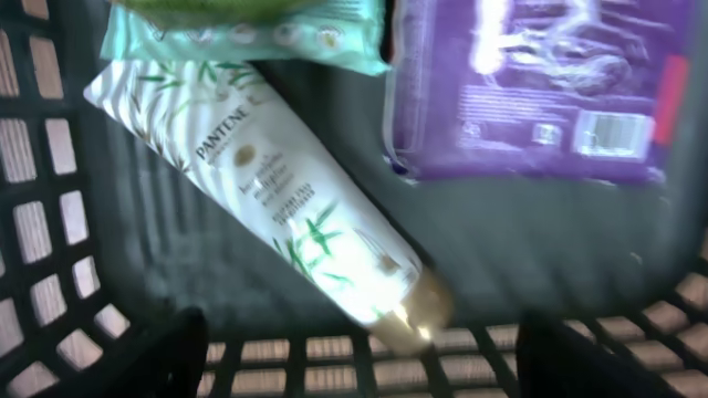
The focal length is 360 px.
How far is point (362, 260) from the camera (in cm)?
17.5
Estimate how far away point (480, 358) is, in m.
0.187
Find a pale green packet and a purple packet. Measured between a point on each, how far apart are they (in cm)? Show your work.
Pale green packet: at (330, 34), depth ≈ 16.1 cm
Purple packet: at (534, 92), depth ≈ 15.5 cm
Offset across the image ≈ 9.3 cm
Depth offset = 16.1 − 15.5 = 0.6 cm
Straight-line distance = √(offset across the image² + depth offset²) = √(9.3² + 0.6²) = 9.3 cm
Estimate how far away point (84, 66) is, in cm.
17.8
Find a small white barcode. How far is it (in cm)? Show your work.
Location: (613, 134)
Edges: (576, 132), (651, 137)
Span in pixels = √((651 − 576)² + (137 − 132)²) = 75 px
Actual span ≈ 3.2 cm
Depth = focal length × actual span ÷ span in pixels = 360 × 3.2 ÷ 75 = 15.4 cm
